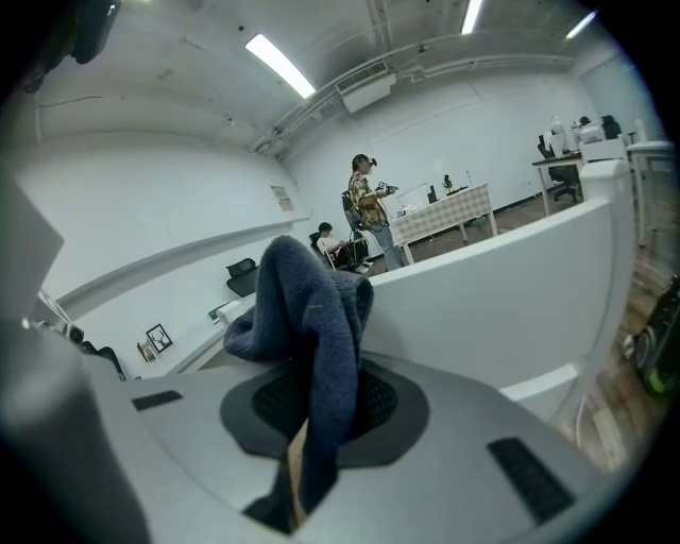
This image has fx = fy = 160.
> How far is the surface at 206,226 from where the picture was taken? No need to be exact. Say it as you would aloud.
one hundred forty-three centimetres
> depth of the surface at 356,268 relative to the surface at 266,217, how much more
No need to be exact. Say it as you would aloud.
sixty-four centimetres
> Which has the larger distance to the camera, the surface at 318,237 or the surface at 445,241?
the surface at 318,237
